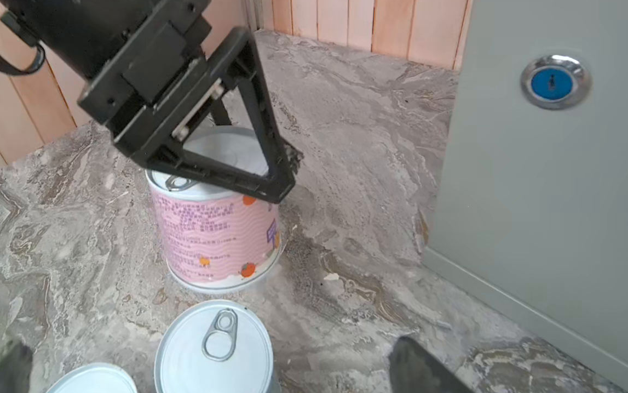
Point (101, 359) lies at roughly 0.29 meters from the camera.
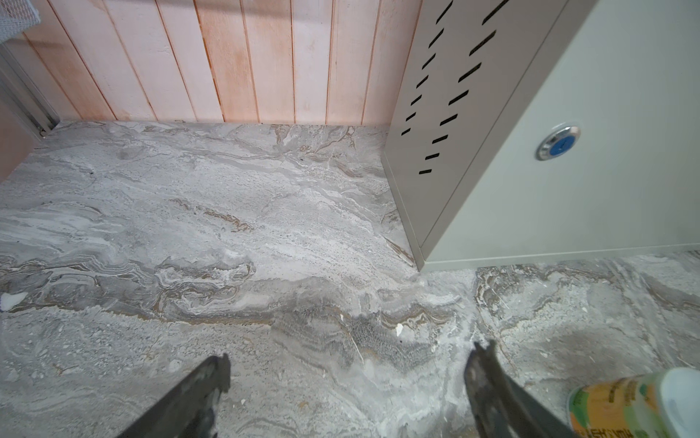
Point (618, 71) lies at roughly 0.14 meters from the camera.
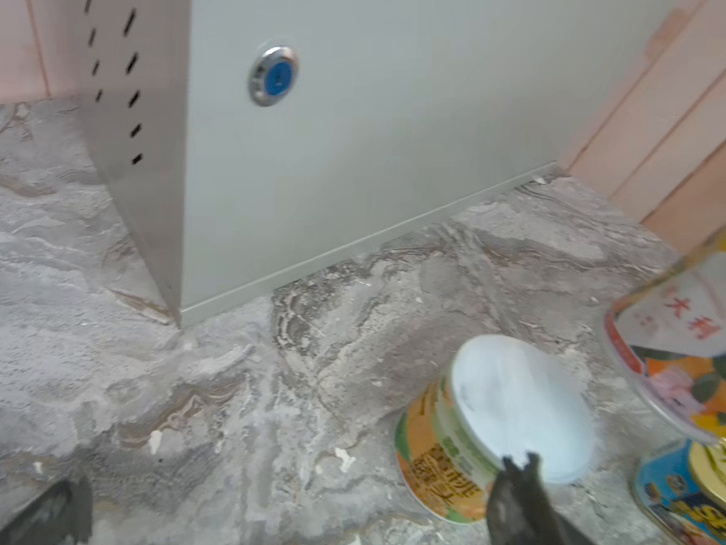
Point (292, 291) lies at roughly 0.34 meters from the camera.
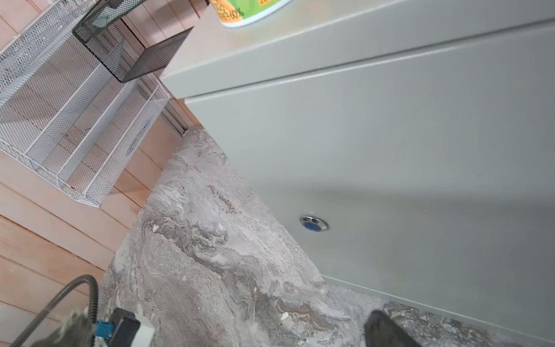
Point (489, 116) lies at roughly 0.13 meters from the camera.
